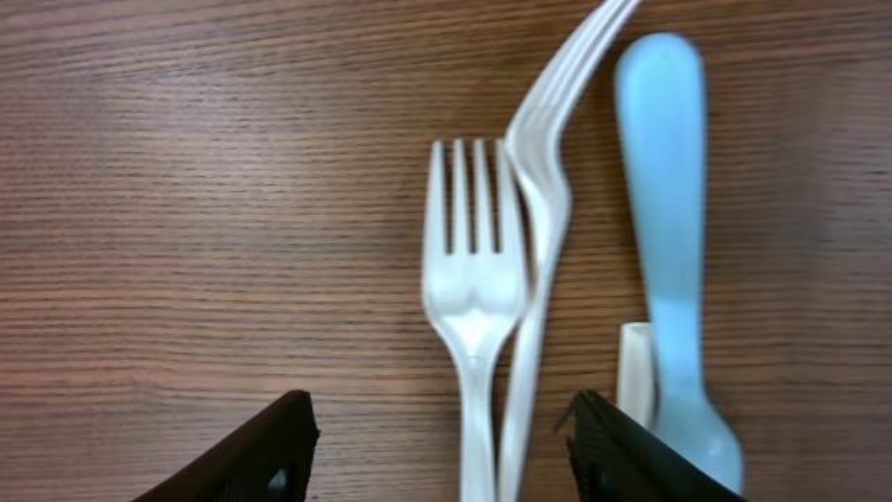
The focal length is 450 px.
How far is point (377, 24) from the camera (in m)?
0.126
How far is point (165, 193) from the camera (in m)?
0.135
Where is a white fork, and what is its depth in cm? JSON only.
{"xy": [471, 279], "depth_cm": 12.4}
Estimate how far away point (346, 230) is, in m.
0.135
